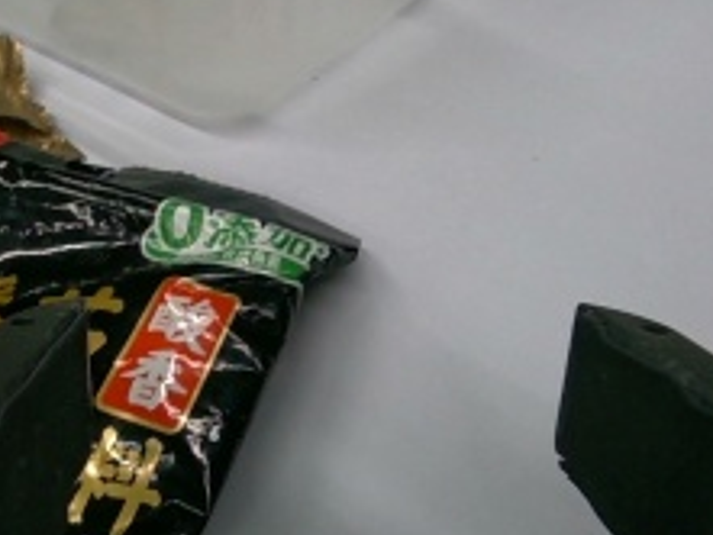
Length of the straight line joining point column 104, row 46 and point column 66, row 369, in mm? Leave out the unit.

178

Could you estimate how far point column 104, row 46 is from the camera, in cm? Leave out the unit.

22.6

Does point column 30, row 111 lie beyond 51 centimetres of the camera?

nope

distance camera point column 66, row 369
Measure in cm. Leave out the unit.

7.8

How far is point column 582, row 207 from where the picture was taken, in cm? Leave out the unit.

20.6

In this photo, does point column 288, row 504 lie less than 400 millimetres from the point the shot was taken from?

yep

